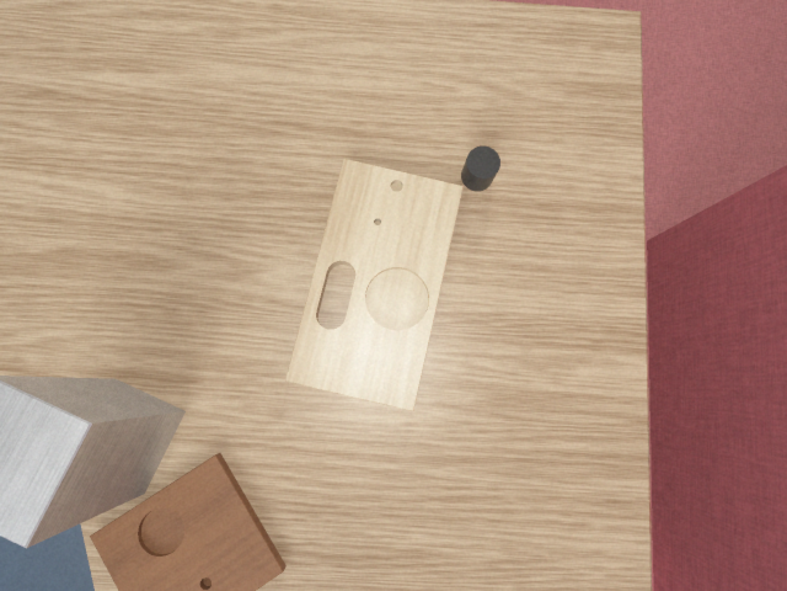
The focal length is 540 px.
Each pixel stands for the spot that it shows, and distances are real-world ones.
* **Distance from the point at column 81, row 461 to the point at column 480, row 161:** 11 inches
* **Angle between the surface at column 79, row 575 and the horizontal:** 13 degrees
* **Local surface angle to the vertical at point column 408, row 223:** 90 degrees
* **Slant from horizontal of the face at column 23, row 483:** 0 degrees
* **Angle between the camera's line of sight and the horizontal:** 80 degrees
